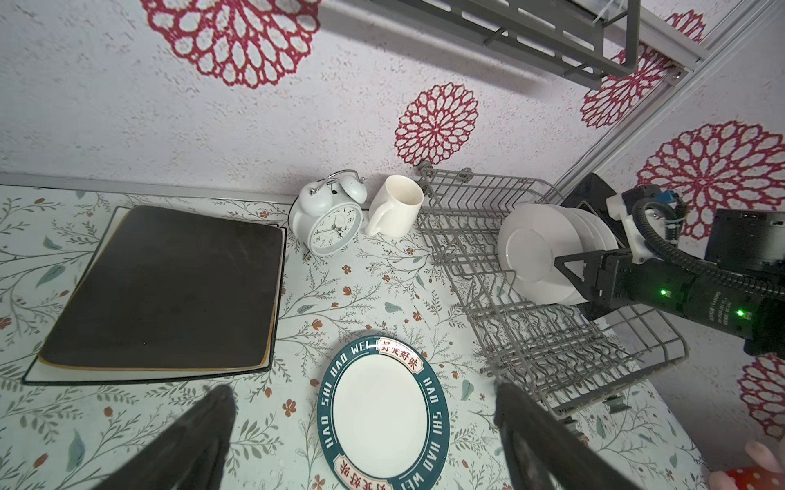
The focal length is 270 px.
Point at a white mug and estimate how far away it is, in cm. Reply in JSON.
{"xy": [393, 215], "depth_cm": 49.0}
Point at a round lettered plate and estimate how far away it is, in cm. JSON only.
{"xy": [382, 415], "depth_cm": 35.2}
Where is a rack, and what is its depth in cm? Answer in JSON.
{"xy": [573, 359], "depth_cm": 51.0}
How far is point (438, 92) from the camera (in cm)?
46.3
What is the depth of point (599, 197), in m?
0.518
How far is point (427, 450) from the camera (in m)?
0.343
